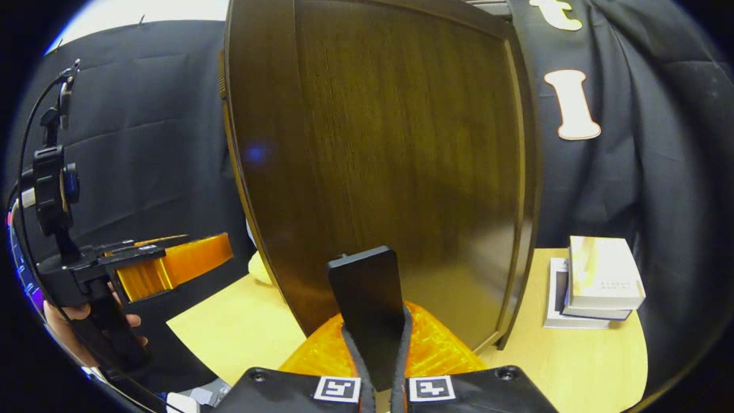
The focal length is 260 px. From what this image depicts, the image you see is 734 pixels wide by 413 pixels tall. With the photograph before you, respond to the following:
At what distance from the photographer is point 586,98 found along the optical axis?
24.4 cm

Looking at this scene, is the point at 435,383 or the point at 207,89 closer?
the point at 435,383

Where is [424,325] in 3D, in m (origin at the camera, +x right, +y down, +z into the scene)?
(0.024, 0.058, 0.097)

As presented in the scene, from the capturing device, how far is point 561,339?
138 mm

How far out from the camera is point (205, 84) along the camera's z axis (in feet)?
1.60

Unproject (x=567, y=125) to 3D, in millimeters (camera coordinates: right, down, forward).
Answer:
(302, -139, 280)

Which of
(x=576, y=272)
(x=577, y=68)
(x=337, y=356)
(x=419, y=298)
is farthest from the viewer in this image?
(x=577, y=68)

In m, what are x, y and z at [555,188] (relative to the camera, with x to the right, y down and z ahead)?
(0.293, -0.029, 0.319)

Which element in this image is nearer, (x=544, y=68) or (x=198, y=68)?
(x=544, y=68)

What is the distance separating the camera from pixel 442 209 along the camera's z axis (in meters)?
0.10

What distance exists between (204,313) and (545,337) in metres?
0.39

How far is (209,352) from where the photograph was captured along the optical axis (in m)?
0.19

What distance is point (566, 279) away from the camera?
188mm

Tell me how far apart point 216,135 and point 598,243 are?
0.78m

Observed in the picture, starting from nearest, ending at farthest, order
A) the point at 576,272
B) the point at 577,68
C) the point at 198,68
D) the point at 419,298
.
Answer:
the point at 419,298 < the point at 576,272 < the point at 577,68 < the point at 198,68

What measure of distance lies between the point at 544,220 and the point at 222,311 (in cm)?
50.0

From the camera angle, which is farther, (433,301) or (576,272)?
(576,272)

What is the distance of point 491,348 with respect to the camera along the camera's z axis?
0.529ft

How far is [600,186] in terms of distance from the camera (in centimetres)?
26.7

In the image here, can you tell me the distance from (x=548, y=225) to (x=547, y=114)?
0.20 meters

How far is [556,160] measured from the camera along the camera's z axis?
308mm

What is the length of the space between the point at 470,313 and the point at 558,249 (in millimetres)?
242

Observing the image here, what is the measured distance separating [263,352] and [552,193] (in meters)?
0.45
